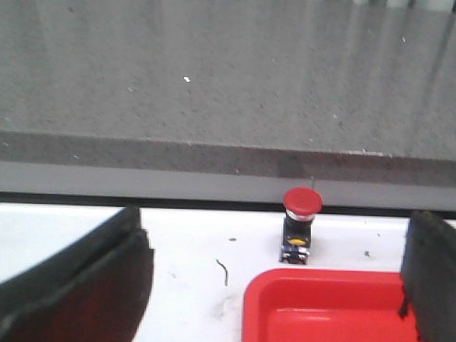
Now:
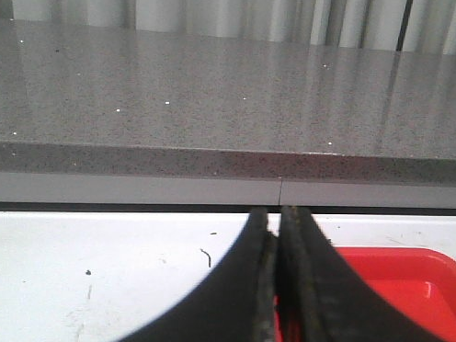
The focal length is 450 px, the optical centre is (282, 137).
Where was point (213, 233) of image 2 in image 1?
[232, 240]
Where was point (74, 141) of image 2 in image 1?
[74, 130]
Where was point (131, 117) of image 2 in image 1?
[144, 98]
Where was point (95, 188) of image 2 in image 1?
[101, 182]
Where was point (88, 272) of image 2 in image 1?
hidden
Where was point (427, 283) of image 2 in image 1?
out of view
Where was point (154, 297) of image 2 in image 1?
[160, 327]
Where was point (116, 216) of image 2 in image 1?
hidden
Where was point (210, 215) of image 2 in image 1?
[230, 216]
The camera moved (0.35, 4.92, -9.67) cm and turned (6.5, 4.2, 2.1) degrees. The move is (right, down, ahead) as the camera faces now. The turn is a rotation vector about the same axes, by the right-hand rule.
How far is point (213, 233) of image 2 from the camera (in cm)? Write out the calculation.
Same point in image 1: (232, 240)
Lens distortion: small
Without the rotation = (232, 240) rotated by (-6.5, -4.2, -2.1) degrees = (201, 299)
Disparity in y = 299 - 233 = 66 px
Pixels from centre = 299 - 137 = 162 px
Depth = (focal length * move down - pixels from centre * move ahead) / disparity = (450 * 4.92 - 162 * (-9.67)) / 66 = (2214 - (-1566.54)) / 66 = 3780.54 / 66 = 57.3 cm
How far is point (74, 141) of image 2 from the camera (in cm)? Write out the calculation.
Same point in image 1: (74, 130)
Lens distortion: small
Without the rotation = (74, 130) rotated by (-6.5, -4.2, -2.1) degrees = (32, 191)
Disparity in y = 191 - 141 = 50 px
Pixels from centre = 191 - 137 = 54 px
Depth = (focal length * move down - pixels from centre * move ahead) / disparity = (450 * 4.92 - 54 * (-9.67)) / 50 = (2214 - (-522.18)) / 50 = 2736.18 / 50 = 54.7 cm
